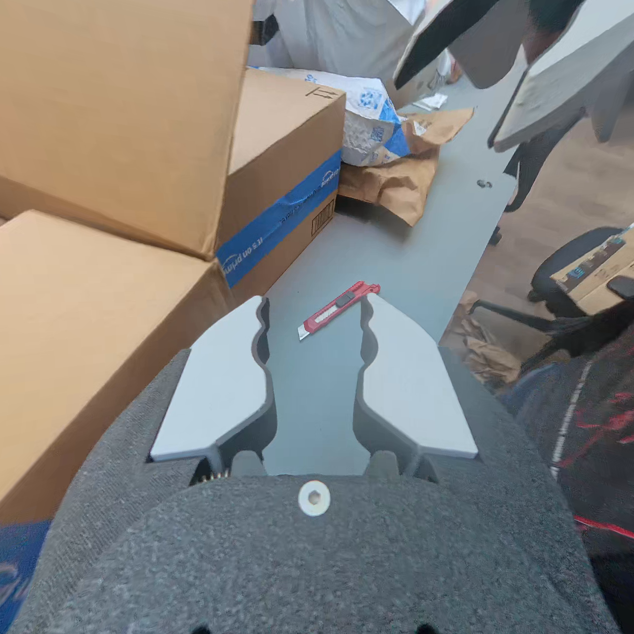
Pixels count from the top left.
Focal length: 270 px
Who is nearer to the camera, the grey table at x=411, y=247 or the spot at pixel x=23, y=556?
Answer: the spot at pixel x=23, y=556
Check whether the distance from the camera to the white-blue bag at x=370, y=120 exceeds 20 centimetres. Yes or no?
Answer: yes
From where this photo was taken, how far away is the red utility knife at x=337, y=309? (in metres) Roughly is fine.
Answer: 0.42 metres
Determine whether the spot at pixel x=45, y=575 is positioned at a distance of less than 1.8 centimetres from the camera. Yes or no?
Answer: no
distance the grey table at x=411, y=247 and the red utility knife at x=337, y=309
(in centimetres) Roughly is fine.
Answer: 21 centimetres
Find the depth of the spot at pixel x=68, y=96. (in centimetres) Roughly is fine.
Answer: 18 centimetres
